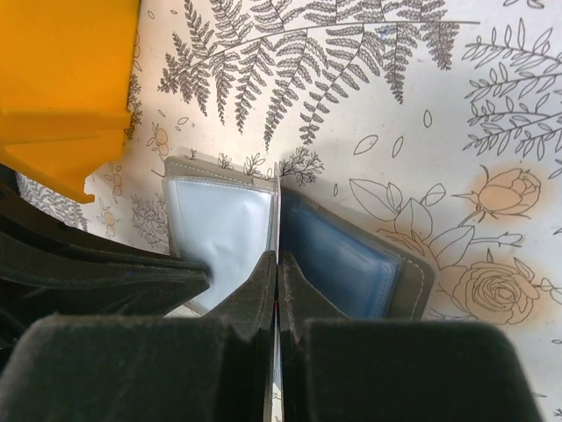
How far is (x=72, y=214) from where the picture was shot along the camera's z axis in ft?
0.966

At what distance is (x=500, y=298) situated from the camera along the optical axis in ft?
0.436

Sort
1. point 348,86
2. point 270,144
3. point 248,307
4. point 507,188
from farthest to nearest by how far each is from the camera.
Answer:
point 270,144
point 348,86
point 507,188
point 248,307

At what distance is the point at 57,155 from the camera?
0.629ft

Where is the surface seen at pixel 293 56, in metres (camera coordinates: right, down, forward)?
(0.005, -0.071, 0.154)

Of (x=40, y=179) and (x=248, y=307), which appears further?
(x=40, y=179)

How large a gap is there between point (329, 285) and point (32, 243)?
13.5 cm

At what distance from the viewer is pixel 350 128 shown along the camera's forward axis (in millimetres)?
148

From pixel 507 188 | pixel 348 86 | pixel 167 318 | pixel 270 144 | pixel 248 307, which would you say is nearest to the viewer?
pixel 167 318

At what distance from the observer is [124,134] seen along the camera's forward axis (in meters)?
0.230

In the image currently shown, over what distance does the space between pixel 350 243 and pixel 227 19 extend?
0.122 meters

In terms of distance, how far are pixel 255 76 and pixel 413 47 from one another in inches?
2.87

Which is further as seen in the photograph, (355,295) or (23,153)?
(23,153)

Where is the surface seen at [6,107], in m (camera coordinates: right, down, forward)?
(-0.127, -0.049, 0.158)

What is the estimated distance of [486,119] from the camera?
0.121 meters

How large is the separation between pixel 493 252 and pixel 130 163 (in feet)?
0.714

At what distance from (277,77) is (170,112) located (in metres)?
0.076

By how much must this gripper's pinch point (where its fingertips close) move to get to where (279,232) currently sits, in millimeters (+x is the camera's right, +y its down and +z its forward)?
(1, -11, 21)

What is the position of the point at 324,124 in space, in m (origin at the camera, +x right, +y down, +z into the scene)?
(0.019, -0.040, 0.154)

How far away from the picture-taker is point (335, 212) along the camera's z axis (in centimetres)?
16.1

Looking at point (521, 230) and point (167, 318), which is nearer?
point (167, 318)

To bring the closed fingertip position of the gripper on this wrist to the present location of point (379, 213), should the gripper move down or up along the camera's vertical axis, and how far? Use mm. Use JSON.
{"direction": "up", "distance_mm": 20}

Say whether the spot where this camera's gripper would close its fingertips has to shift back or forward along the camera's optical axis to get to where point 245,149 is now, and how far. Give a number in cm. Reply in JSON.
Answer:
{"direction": "forward", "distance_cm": 3.1}

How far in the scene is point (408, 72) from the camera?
5.14 inches

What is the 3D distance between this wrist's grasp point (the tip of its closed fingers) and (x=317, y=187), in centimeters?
4.0

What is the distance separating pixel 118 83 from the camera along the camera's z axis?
0.207m

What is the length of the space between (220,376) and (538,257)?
134 mm
